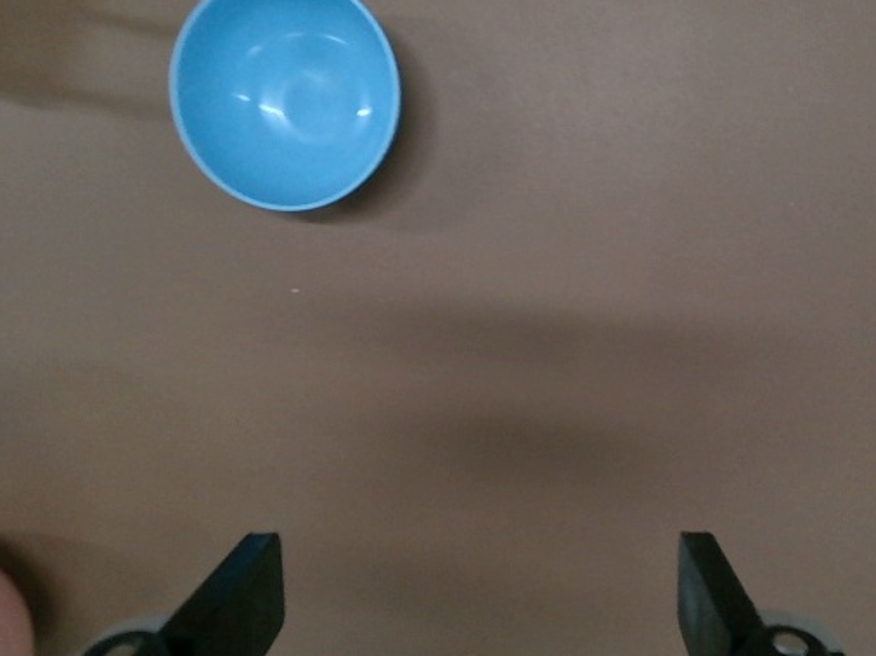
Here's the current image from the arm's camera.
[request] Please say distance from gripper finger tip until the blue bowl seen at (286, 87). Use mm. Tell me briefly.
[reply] About 349 millimeters from the blue bowl seen at (286, 87).
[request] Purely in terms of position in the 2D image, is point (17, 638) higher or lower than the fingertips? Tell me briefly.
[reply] In the 2D image, point (17, 638) appears lower than the fingertips.
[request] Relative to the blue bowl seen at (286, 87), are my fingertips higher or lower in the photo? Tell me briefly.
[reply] In the photo, the fingertips appear lower than the blue bowl seen at (286, 87).
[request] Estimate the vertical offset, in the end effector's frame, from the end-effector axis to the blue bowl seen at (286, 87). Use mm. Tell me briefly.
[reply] Move the gripper 169 millimeters up.
